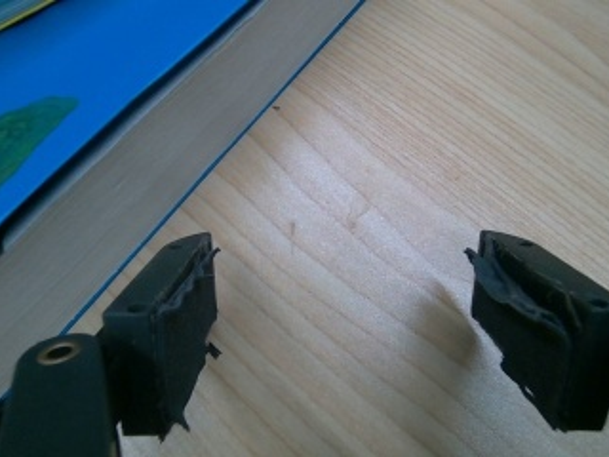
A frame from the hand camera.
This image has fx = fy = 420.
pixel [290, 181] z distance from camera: 12.5 cm.
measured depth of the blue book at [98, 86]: 9.1 cm.
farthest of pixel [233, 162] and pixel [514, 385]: Pixel [233, 162].
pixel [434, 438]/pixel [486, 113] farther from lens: Pixel [486, 113].
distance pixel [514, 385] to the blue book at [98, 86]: 12.1 cm.
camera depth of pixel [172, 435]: 9.6 cm.
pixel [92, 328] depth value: 10.5 cm.
